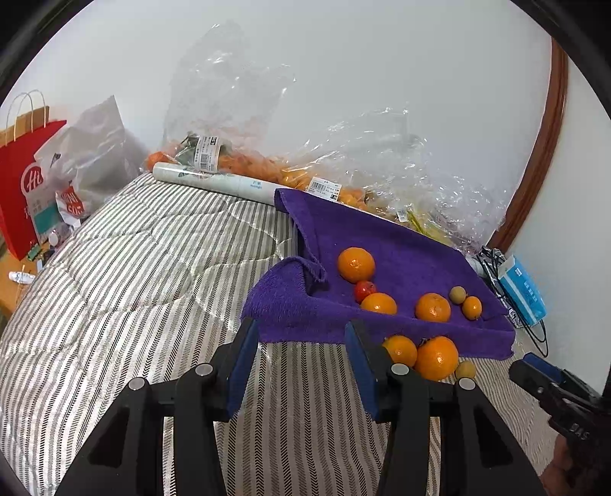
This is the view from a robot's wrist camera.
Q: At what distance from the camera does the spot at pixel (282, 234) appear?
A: about 29 centimeters
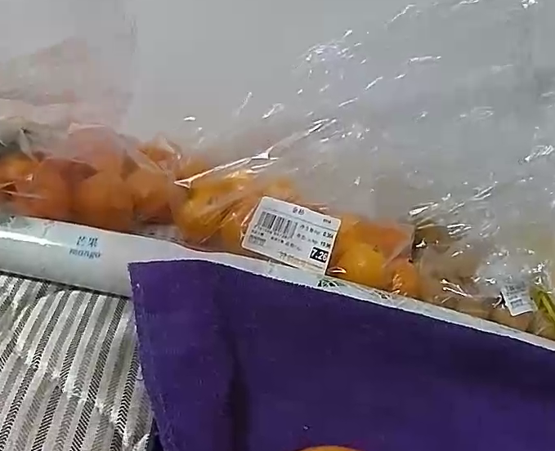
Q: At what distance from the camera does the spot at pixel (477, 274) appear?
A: about 31 centimeters
